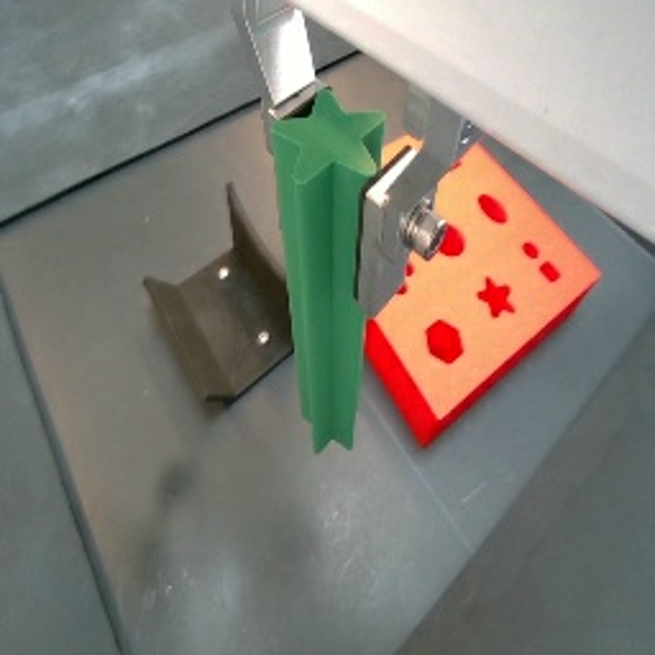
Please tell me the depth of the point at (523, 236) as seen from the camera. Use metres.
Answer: 0.419
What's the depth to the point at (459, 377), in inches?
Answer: 13.5
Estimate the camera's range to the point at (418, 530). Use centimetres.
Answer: 33.7
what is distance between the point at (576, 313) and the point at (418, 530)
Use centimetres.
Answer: 27.2
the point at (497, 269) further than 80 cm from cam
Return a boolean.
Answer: false
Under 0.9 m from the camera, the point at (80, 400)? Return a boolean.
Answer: true
